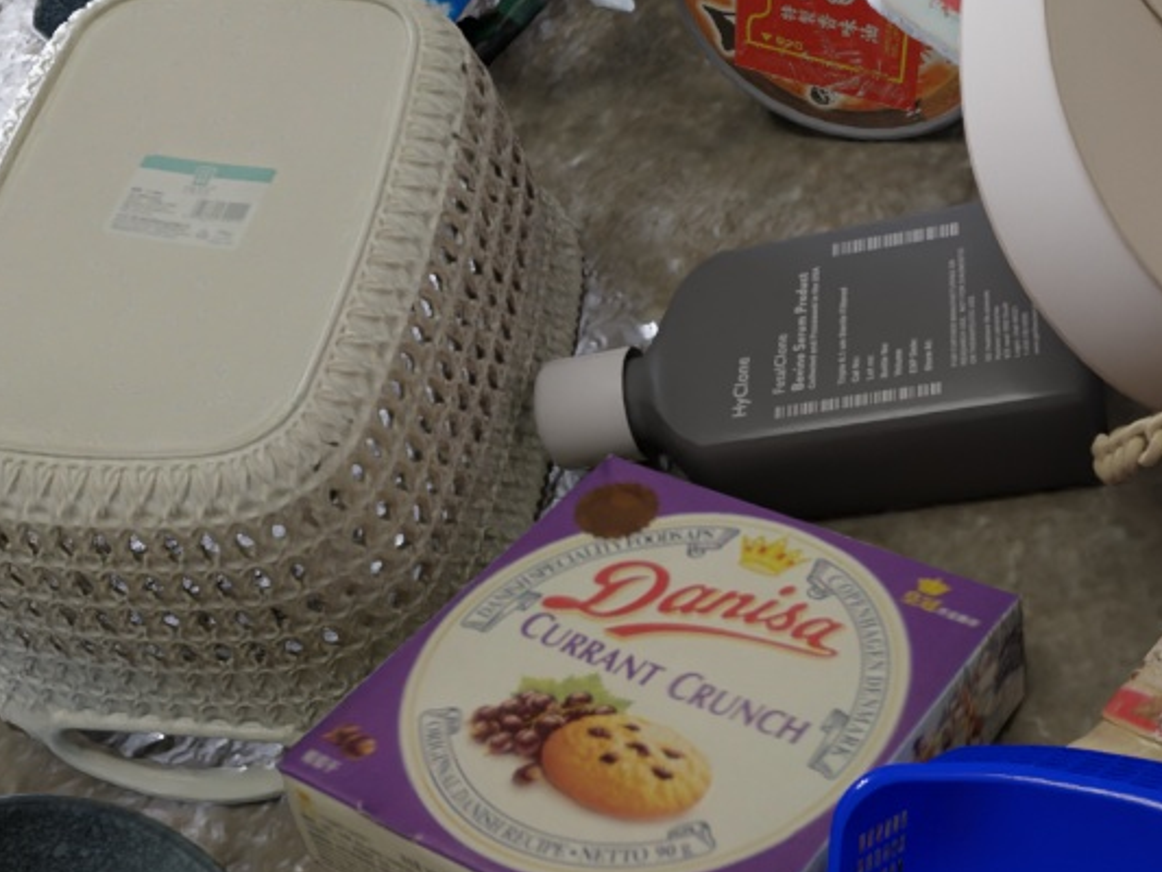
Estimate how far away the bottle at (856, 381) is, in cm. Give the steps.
Opposite edges: (545, 450), (1095, 377)
True size: about 17.2 cm
Size in the image = sqrt((1095 - 545)^2 + (450 - 377)^2) = 555 px
Focal length: about 2000 px
Distance = focal length * true size / size in the image = 2000 * 17.2 / 555 = 62.0 cm
